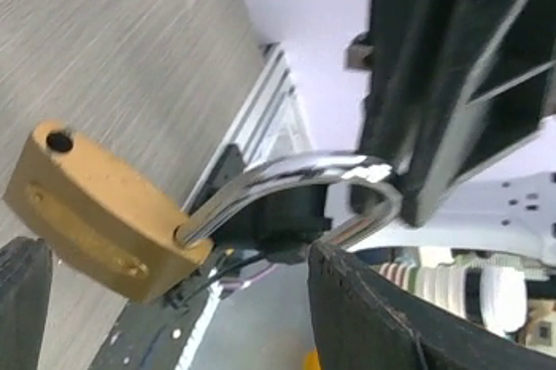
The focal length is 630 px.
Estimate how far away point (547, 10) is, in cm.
18.7
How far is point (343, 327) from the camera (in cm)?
11.4
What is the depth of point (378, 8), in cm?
18.1
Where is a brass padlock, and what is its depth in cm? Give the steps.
Location: (100, 215)
Endpoints: (22, 152), (180, 280)
Apparent span = sqrt((180 - 22)^2 + (280 - 152)^2) = 203 px
Real span: about 5.8 cm
Depth = focal length * real span / apparent span = 630 * 5.8 / 203 = 18.0 cm
